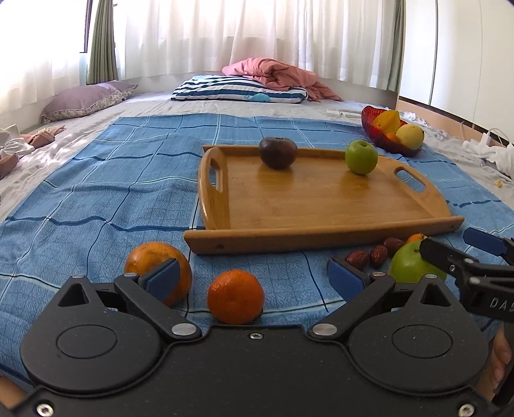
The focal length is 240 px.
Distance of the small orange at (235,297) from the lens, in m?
0.151 m.
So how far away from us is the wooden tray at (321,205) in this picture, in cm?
30.2 cm.
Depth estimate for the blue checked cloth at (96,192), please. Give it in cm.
29.8 cm.
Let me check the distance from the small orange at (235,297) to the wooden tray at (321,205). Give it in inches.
7.4 in.
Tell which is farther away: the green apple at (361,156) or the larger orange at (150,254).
The green apple.
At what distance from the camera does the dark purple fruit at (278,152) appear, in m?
0.367 m.
